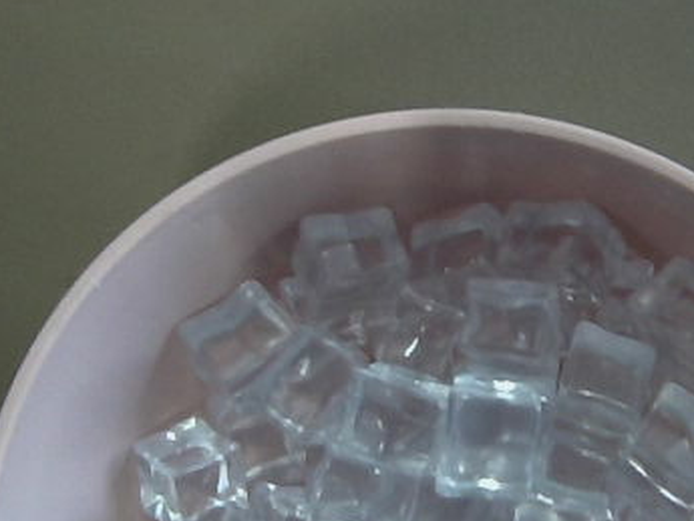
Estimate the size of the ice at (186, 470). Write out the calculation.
Real span ≈ 2.8 cm
Opposite edges: (138, 492), (238, 448)
Span in pixels = √((238 - 138)² + (492 - 448)²) = 109 px
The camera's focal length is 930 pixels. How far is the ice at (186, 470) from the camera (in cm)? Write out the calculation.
Distance = focal length · real span / span in pixels = 930 · 2.8 / 109 = 23.9 cm
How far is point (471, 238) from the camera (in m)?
0.239
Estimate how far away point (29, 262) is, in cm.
29.3
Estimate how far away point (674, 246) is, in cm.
21.9
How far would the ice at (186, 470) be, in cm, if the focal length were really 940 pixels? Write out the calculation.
Distance = focal length · real span / span in pixels = 940 · 2.8 / 109 = 24.1 cm
